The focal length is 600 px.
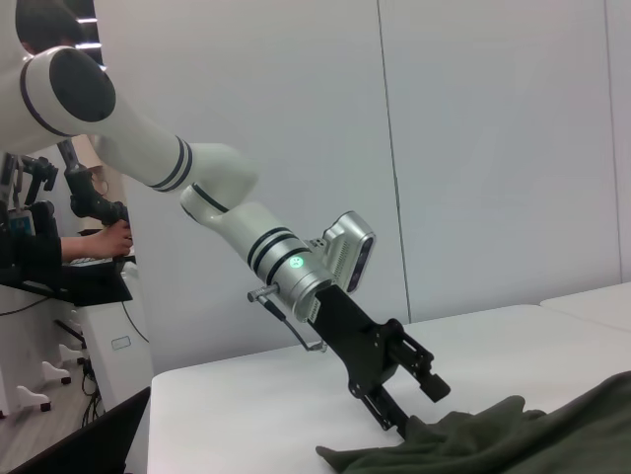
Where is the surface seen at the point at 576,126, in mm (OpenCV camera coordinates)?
(407, -179, 963)

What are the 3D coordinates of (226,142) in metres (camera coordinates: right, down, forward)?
(-0.134, -0.136, 0.840)

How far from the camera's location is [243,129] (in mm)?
844

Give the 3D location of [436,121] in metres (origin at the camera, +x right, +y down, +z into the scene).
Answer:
(0.174, -0.178, 0.908)

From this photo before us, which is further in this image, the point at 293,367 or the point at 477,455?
the point at 293,367

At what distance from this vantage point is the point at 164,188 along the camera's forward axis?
0.556 meters

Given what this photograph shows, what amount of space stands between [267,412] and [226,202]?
0.225m

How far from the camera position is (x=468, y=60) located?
0.910m

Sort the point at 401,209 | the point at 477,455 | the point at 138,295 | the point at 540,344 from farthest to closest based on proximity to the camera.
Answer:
the point at 138,295 > the point at 401,209 > the point at 540,344 > the point at 477,455

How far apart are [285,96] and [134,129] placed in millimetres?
380

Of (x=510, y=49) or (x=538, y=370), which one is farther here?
(x=510, y=49)

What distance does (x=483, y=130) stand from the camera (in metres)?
0.927

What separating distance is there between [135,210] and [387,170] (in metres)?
0.369

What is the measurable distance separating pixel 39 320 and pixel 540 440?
127.95 inches

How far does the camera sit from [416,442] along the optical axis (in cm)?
50.2

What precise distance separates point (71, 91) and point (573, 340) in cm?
62.6

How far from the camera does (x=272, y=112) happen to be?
851mm

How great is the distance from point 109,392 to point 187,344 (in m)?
0.869

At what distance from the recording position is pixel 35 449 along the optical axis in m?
2.277

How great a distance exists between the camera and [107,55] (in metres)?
0.794

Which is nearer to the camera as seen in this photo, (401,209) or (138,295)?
(401,209)

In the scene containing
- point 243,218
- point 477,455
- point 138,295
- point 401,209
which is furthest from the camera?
point 138,295

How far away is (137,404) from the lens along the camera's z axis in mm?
758
